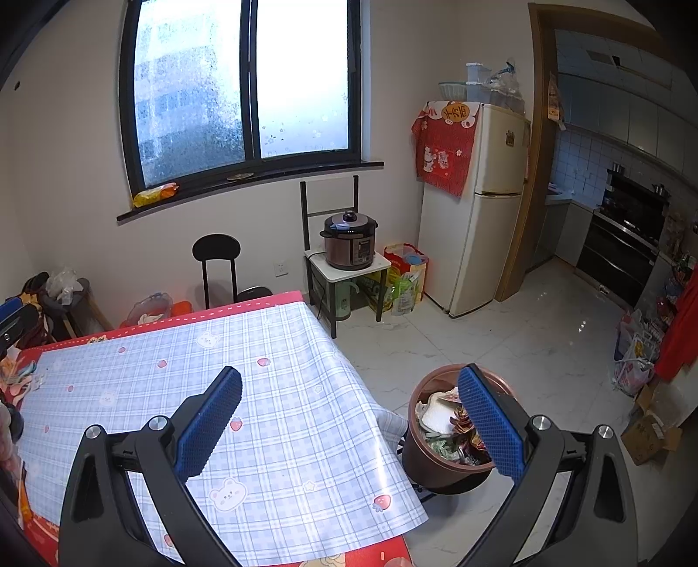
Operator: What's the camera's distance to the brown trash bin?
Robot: Roughly 39 centimetres from the viewpoint.
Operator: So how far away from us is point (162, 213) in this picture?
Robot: I'd say 112 centimetres.
